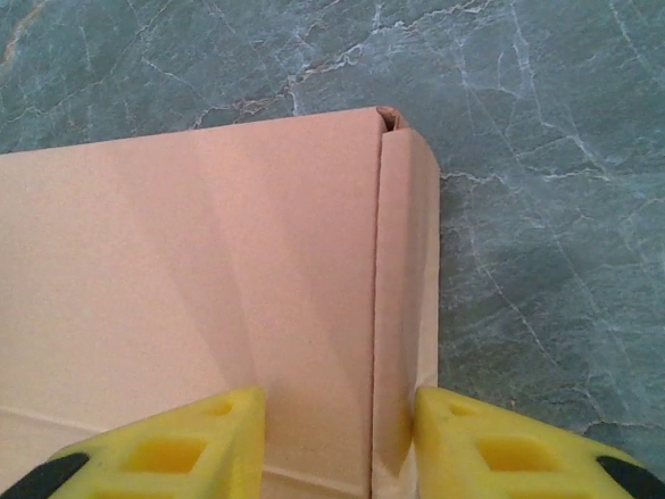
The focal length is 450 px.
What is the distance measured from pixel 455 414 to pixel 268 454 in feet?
0.140

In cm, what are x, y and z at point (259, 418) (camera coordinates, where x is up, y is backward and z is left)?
(-3.2, -8.6, 1.4)

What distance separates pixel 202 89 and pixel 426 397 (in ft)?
0.439

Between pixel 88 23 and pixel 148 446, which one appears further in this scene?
pixel 88 23

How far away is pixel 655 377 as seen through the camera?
0.103 metres

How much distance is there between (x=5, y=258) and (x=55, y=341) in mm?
34

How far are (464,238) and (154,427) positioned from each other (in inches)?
3.49

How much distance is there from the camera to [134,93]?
0.176 metres

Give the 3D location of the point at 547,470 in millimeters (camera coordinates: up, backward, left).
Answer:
(-34, -67, -33)

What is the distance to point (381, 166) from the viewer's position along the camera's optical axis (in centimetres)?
8.9

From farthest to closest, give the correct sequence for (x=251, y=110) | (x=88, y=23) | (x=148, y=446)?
(x=88, y=23), (x=251, y=110), (x=148, y=446)

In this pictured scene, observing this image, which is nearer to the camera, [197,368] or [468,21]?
[197,368]

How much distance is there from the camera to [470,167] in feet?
0.405

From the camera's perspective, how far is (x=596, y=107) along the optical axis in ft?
0.368

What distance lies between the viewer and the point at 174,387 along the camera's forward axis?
0.108 meters

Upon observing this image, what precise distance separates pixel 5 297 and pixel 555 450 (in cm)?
15.1

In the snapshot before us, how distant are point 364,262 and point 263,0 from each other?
11.6 cm

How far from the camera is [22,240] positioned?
0.441ft

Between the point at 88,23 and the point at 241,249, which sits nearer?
the point at 241,249

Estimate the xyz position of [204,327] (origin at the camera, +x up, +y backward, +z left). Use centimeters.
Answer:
(-1.8, -10.5, 3.0)

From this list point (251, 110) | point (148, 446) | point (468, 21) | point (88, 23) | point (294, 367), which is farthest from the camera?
point (88, 23)

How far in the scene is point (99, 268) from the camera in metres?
0.120

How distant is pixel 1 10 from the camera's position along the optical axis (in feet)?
0.702
